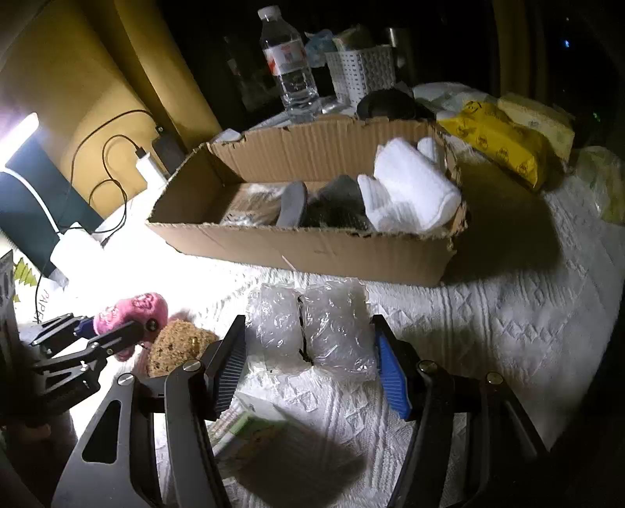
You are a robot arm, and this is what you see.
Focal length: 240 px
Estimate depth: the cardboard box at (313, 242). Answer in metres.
0.140

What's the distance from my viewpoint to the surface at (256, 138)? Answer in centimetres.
23.2

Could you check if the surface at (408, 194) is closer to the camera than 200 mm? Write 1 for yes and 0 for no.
1

